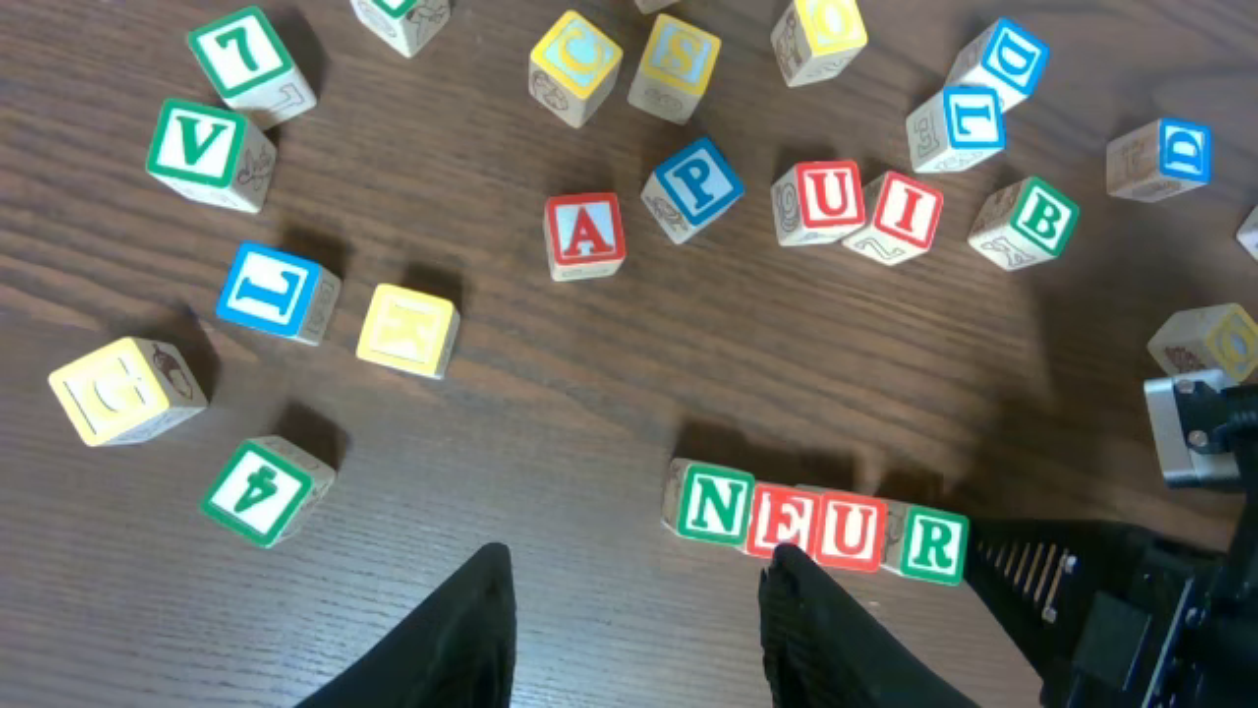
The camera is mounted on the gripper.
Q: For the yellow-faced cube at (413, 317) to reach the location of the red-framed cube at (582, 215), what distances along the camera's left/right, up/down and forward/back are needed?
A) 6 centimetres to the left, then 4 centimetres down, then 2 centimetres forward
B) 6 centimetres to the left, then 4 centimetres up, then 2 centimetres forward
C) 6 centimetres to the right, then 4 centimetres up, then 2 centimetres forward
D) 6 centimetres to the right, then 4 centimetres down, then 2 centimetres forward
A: C) 6 centimetres to the right, then 4 centimetres up, then 2 centimetres forward
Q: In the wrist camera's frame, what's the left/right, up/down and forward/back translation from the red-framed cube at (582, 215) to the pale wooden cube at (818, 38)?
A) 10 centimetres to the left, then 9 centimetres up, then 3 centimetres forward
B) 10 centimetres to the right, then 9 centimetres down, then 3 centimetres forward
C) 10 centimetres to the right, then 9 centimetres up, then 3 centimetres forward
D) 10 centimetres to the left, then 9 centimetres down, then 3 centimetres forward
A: C) 10 centimetres to the right, then 9 centimetres up, then 3 centimetres forward
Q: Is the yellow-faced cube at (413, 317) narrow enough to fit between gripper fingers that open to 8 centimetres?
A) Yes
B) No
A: A) Yes
